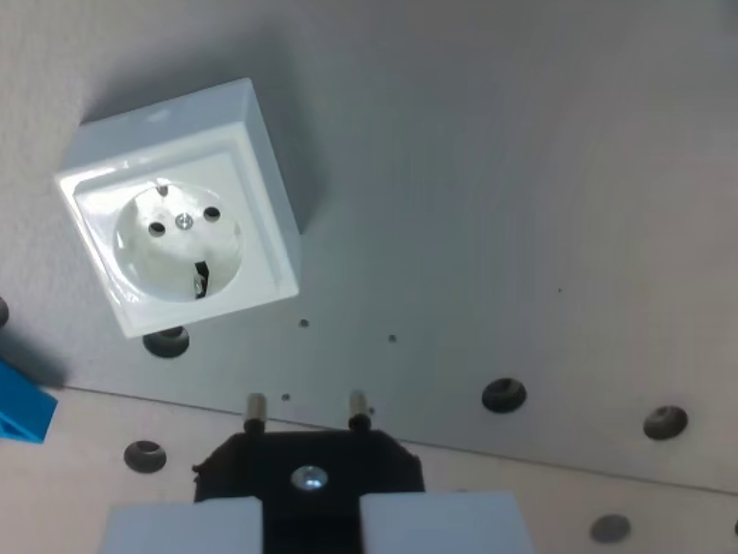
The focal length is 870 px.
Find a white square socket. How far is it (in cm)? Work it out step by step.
Location: (171, 187)
Opposite edges: (149, 107), (209, 316)
Apparent size = sqrt((209 - 149)**2 + (316 - 107)**2) = 217 px
Physical size ~ 7.3 cm
Depth = focal length * physical size / apparent size = 870 * 7.3 / 217 = 29.3 cm
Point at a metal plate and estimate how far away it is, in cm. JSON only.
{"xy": [502, 118], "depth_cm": 29.9}
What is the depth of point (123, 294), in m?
0.28
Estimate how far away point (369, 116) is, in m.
0.30
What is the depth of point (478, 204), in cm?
31.4
